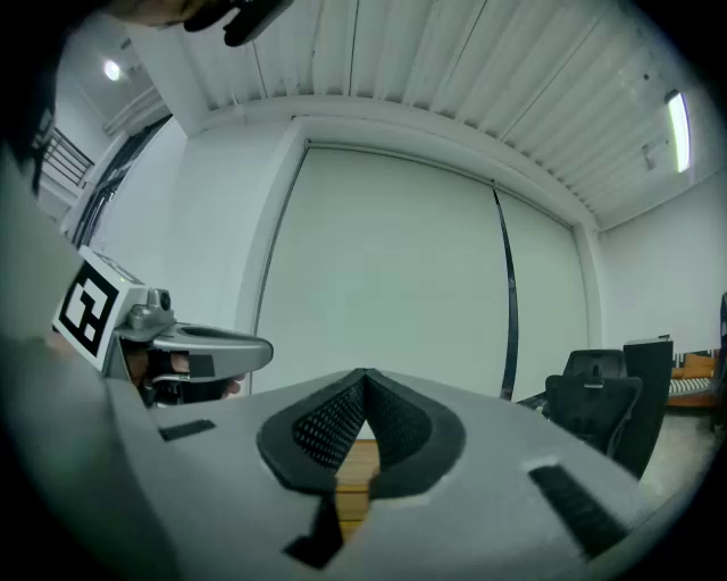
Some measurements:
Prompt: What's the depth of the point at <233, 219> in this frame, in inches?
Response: About 32.3 inches.

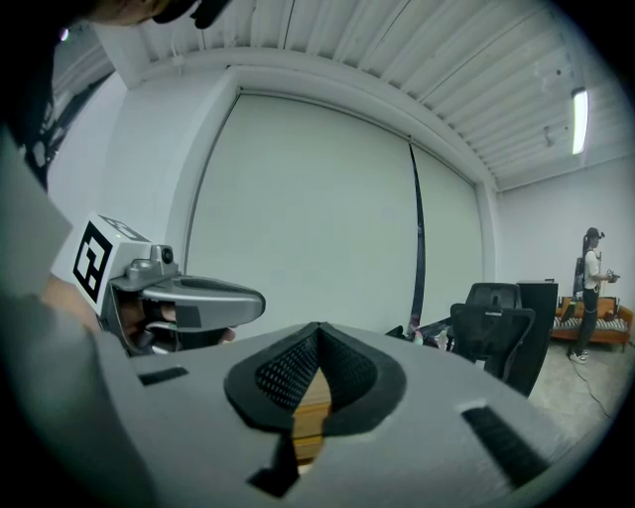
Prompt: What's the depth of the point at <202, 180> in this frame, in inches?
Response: About 30.0 inches.

